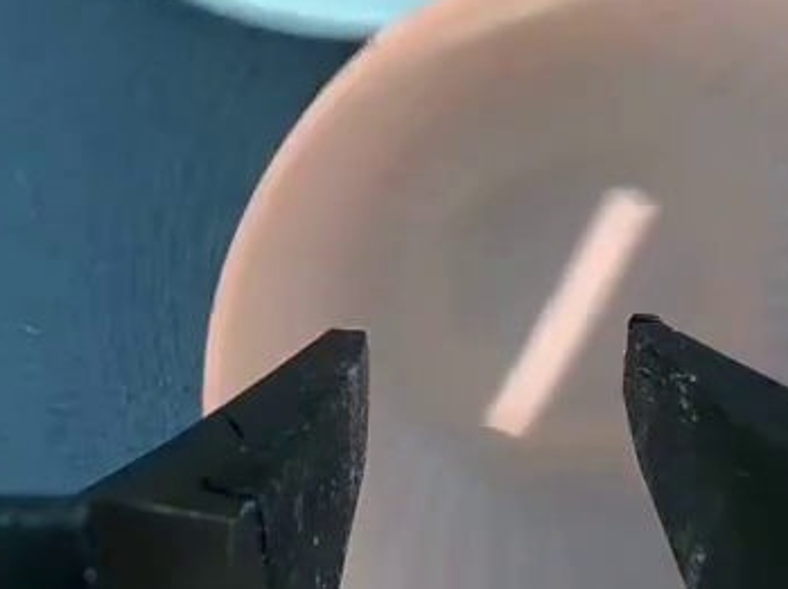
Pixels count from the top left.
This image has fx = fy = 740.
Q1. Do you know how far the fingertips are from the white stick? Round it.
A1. 9 centimetres

